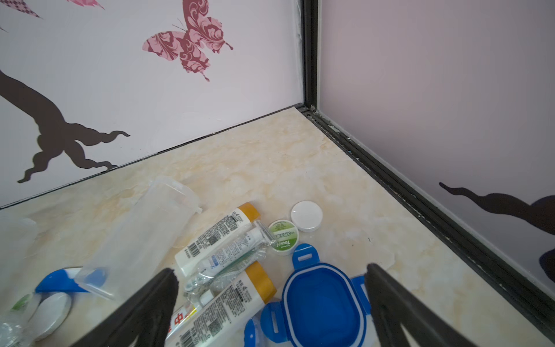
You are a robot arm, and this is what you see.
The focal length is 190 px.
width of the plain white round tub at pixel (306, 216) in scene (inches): 1.9
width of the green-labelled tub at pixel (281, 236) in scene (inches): 1.3
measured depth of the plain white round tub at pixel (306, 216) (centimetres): 28.6
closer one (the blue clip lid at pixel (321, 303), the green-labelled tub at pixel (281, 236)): blue clip lid
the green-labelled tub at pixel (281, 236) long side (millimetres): 46
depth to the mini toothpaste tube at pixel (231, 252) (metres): 0.244
